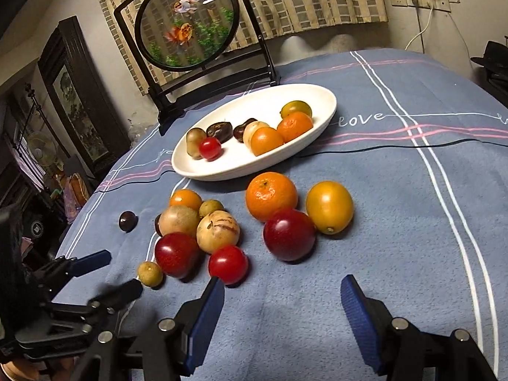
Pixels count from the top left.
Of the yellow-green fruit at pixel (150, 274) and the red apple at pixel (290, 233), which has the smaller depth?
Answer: red apple
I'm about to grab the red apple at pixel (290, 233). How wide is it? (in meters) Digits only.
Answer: 0.036
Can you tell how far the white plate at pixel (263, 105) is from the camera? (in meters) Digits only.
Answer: 0.370
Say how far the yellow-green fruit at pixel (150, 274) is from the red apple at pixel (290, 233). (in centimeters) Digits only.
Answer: 14.0
